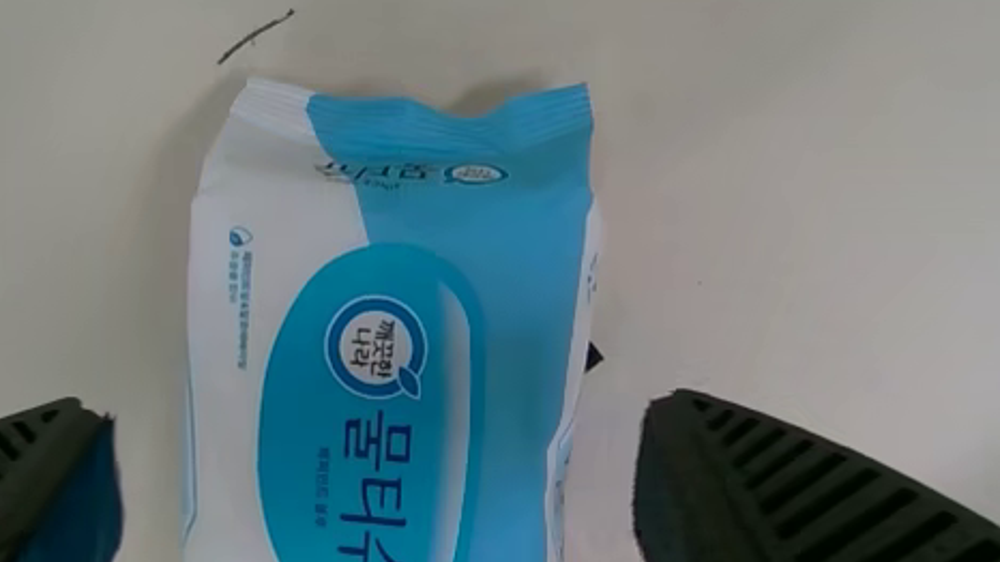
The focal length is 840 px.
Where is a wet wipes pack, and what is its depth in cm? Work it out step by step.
Position in the image: (395, 260)
Edge pixels: (187, 410), (571, 427)
Size in pixels = sqrt((571 - 187)^2 + (427 - 410)^2) = 384 px
Actual size ≈ 7.8 cm
Depth = focal length * actual size / size in pixels = 840 * 7.8 / 384 = 17.1 cm
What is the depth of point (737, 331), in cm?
19.8
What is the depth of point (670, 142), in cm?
19.3
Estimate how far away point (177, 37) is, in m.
0.203
